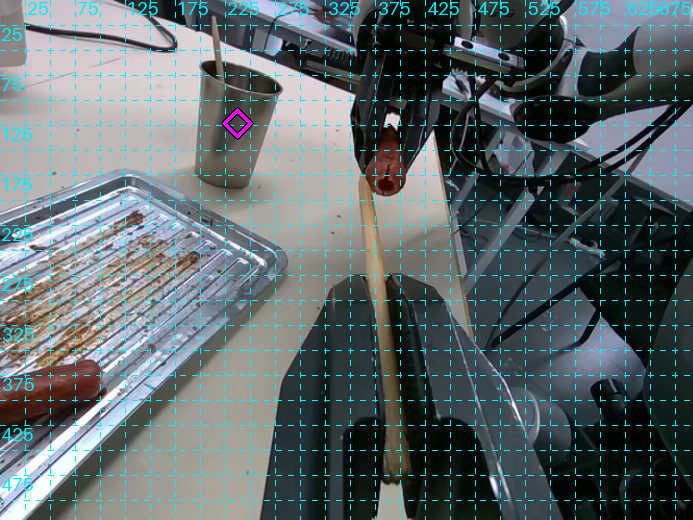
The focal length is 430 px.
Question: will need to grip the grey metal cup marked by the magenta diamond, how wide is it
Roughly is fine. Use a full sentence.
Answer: The grey metal cup marked by the magenta diamond is approximately 6 centimeters in width.

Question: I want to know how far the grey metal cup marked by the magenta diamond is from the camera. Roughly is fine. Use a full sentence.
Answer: The distance between the lens and the grey metal cup marked by the magenta diamond is 33 centimeters.

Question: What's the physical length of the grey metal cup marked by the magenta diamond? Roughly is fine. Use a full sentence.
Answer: The object referred to as the grey metal cup marked by the magenta diamond is roughly 10 centimeters long.

